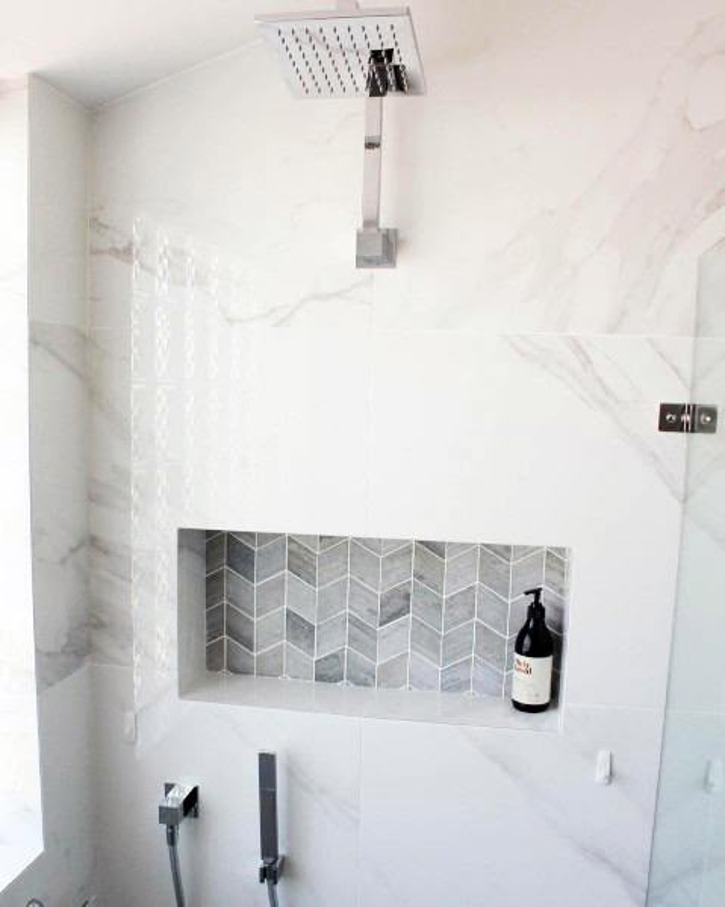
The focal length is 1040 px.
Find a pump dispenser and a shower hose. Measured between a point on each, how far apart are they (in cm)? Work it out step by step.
Pump dispenser: at (533, 659), depth: about 175.6 cm
Shower hose: at (174, 863), depth: about 174.2 cm
Offset across the image: about 69.3 cm
Depth offset = 175.6 - 174.2 = 1.4 cm
Total distance = sqrt(offset across the image^2 + depth offset^2) = sqrt(69.3^2 + 1.4^2) = 69.3 cm
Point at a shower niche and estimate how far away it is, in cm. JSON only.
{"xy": [364, 612], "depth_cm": 185.4}
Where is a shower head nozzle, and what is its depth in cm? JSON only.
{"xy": [347, 52], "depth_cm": 145.0}
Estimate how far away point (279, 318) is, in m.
1.696
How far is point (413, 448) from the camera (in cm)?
169.6
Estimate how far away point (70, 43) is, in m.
1.530
